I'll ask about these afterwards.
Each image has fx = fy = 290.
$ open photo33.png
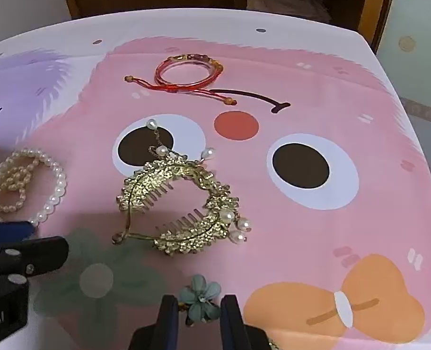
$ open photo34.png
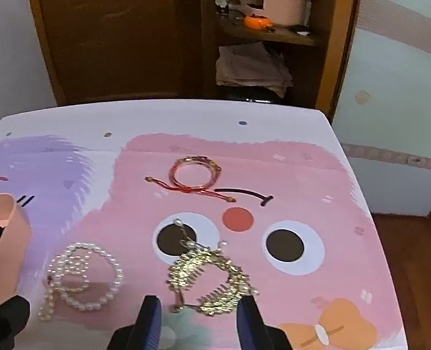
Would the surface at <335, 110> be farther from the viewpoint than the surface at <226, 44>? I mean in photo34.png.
No.
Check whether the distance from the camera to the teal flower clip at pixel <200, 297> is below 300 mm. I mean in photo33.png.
Yes.
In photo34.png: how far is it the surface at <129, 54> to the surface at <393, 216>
Best guess: 1539 mm.
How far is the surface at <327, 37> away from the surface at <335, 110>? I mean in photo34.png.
I'd say 249 mm.
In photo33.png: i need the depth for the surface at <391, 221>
Looks like 169 mm.
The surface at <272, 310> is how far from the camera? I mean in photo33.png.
I'd estimate 135 mm.
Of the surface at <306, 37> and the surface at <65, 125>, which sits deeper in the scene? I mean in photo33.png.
My answer is the surface at <306, 37>.
